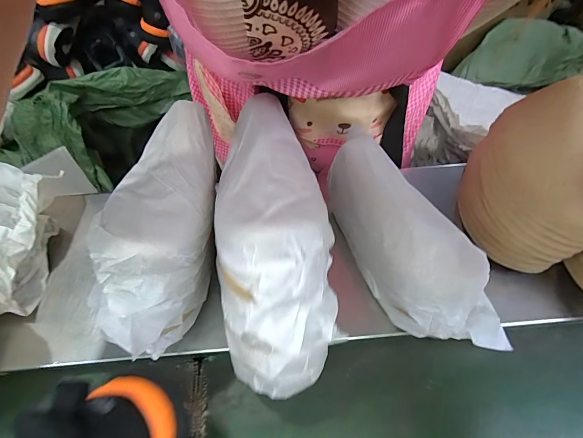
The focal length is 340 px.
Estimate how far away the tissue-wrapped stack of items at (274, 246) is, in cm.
29.5
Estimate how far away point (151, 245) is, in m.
0.28
